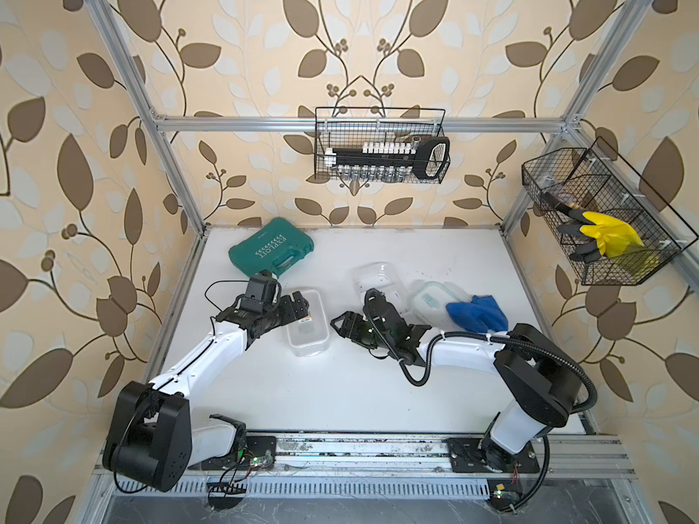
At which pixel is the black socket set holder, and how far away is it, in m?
(376, 160), 0.864 m
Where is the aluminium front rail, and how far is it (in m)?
(295, 456), 0.763 m
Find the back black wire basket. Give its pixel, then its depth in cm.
(385, 145), 82.7 cm
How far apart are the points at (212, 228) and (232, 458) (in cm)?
81.9
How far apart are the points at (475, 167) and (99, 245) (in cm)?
110.0
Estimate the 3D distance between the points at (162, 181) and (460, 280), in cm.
103.8
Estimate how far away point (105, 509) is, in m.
0.69
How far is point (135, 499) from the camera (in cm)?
70.0
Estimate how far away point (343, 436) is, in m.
0.78
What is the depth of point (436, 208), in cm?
120.3
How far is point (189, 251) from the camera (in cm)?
122.2
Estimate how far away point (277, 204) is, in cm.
118.6
